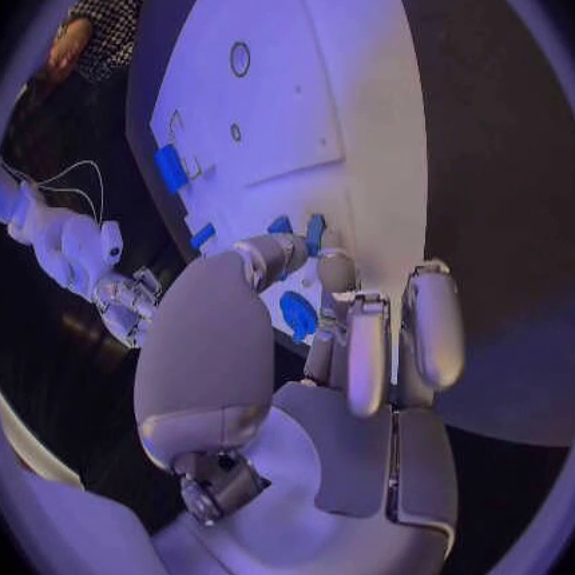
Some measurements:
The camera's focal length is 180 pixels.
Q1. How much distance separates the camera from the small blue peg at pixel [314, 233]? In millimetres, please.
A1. 129

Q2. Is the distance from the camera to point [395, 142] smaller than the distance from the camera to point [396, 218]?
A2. Yes.

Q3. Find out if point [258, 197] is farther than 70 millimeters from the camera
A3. Yes.

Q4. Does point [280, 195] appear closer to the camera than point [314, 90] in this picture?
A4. No.

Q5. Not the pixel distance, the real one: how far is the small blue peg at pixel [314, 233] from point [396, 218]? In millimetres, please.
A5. 59

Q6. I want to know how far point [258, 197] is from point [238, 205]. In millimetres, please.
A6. 38

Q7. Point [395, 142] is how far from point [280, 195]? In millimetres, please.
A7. 99

